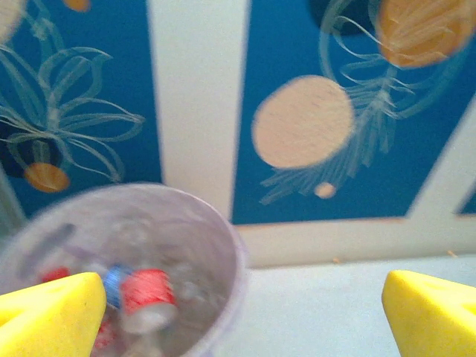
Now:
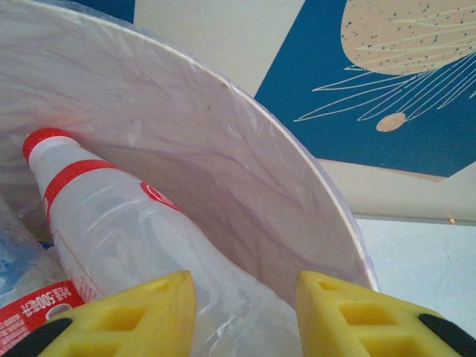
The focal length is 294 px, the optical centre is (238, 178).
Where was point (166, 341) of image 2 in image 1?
on the gripper
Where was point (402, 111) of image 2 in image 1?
[326, 182]
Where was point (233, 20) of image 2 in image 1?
[204, 164]
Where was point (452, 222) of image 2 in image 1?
[449, 255]
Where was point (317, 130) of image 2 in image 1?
[276, 204]
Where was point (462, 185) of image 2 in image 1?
[424, 220]
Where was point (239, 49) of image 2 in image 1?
[211, 175]
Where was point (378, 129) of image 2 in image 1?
[316, 195]
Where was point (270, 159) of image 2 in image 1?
[210, 220]
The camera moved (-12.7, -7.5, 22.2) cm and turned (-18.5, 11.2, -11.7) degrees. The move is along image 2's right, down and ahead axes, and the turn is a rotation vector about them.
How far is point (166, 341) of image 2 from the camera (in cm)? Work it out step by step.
Match in image 1: it moves with the camera, so can't triangulate
Estimated depth ≈ 6.8 cm
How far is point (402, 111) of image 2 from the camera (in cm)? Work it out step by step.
Match in image 1: (326, 182)
Lens distortion: small
Corrected for the turn = (326, 182) rotated by (18.5, -11.2, 11.7) degrees = (275, 99)
Parallax in x = 275 − 402 = -127 px
Pixels from centre = 275 − 238 = 37 px
Depth = (focal length × move right − pixels from centre × move ahead) / parallax = (294 × (-12.7) − 37 × 22.2) / (-127) = (-3733.8 − 821.4) / (-127) = -4555.2 / (-127) = 35.9 cm
